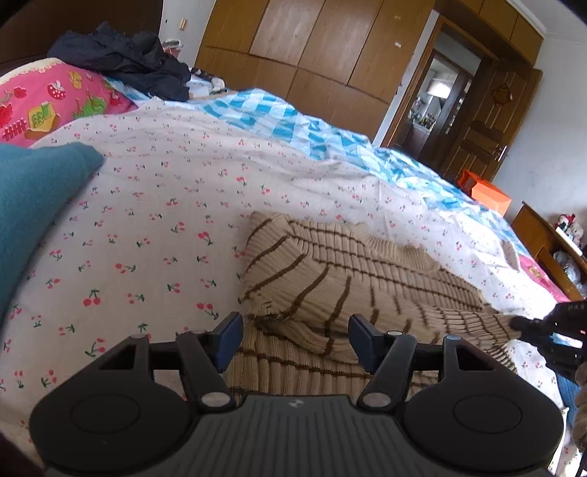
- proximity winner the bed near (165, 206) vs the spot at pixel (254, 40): The bed near (165, 206)
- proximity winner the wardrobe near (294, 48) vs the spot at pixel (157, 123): The spot at pixel (157, 123)
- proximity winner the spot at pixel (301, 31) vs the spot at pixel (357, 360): The spot at pixel (357, 360)
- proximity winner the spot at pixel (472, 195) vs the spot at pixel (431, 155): The spot at pixel (472, 195)
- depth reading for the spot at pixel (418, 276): 33cm
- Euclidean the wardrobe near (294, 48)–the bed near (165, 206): 217cm
